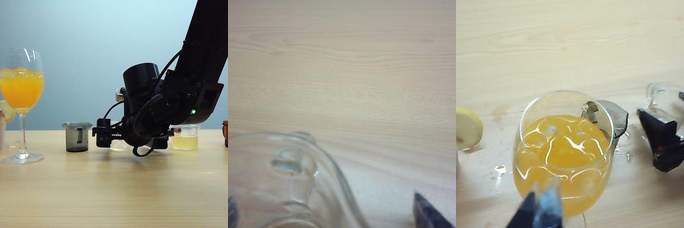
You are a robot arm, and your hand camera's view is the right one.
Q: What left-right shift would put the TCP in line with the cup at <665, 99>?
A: 15.5 centimeters right
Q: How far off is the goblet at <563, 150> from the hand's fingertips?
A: ~14.7 centimeters
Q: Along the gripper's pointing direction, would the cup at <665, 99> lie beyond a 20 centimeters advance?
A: yes
